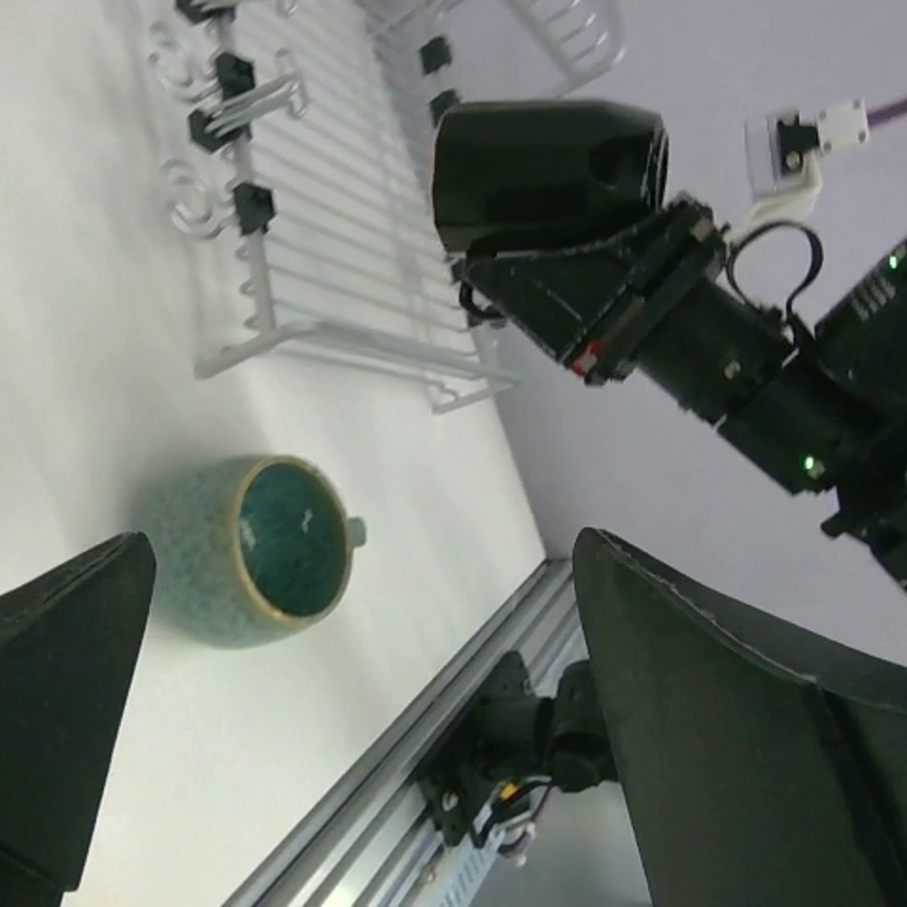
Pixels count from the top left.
**In the frame, is the black cup at column 550, row 167 to the right or to the left of the rack at column 325, row 246?**
Right

**Answer right or left: where is the teal-green cup at column 261, row 548 relative to the black cup at column 550, row 167 in the photo?**
Left

**Image-space vertical direction needed to move the teal-green cup at column 261, row 548 onto the rack at column 325, row 246: up or down?**
Up

**Is the black cup at column 550, row 167 wider than 40 mm across? Write 1 for yes and 0 for no.**
1

